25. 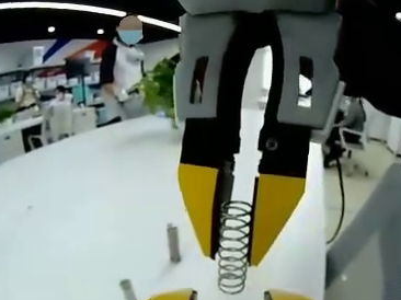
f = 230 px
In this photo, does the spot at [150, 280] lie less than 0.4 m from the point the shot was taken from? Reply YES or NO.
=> YES
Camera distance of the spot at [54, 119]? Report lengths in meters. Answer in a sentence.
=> Relative to the camera, the spot at [54, 119] sits at a depth of 2.386 m.
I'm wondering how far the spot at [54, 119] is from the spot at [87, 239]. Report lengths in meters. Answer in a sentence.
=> Taking depth into account, the spot at [87, 239] and the spot at [54, 119] are 2.656 m apart.
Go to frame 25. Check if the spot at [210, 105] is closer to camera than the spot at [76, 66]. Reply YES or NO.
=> YES
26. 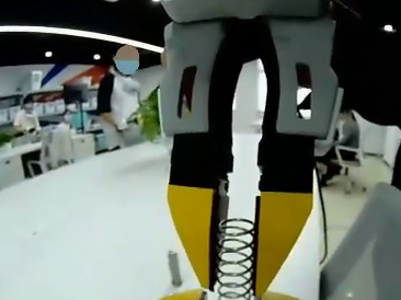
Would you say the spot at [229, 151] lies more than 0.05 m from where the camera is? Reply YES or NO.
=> YES
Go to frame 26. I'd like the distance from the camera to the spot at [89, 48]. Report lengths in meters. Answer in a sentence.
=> The estimated depth of the spot at [89, 48] from the camera is 4.652 m.
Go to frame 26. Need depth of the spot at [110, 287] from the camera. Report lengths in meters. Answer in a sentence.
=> The spot at [110, 287] sits 0.279 m from the camera.
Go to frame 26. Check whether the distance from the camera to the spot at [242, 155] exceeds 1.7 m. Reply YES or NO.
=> NO
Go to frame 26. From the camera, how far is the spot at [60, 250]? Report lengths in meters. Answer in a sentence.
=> Seen from the camera, the spot at [60, 250] lies at a depth of 0.369 m.
